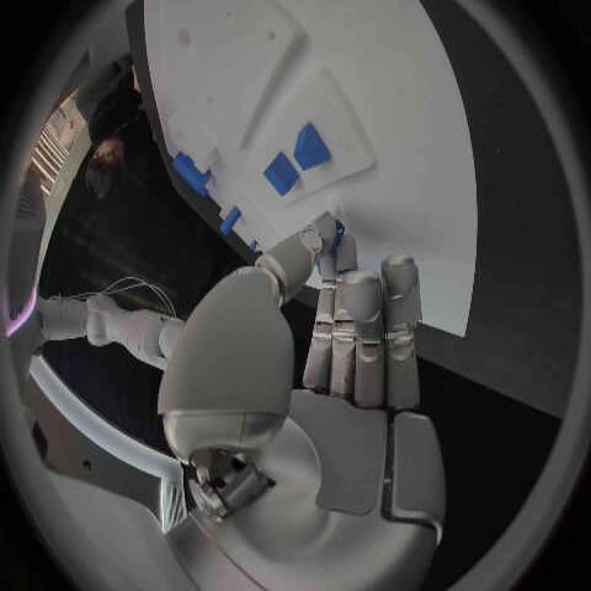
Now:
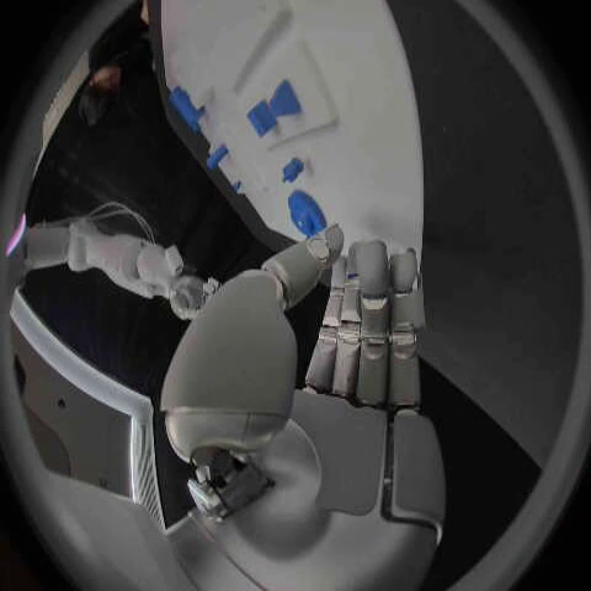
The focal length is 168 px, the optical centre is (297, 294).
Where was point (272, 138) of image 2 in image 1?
[295, 193]
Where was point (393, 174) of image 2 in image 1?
[445, 212]
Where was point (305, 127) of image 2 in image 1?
[336, 176]
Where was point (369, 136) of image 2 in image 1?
[417, 174]
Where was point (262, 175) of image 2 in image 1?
[283, 233]
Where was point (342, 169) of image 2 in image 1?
[383, 215]
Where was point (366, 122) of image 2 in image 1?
[412, 159]
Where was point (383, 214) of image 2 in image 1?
[432, 256]
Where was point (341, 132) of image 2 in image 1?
[381, 174]
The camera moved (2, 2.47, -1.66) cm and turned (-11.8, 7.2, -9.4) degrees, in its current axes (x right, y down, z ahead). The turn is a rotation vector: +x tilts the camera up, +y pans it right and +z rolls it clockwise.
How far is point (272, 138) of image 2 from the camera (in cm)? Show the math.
Match in image 1: (295, 193)
Lens distortion: too large to triangulate
Estimated depth ≈ 13.9 cm
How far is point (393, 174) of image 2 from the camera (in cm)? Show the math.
Match in image 1: (445, 212)
Lens distortion: too large to triangulate
Estimated depth ≈ 9.1 cm
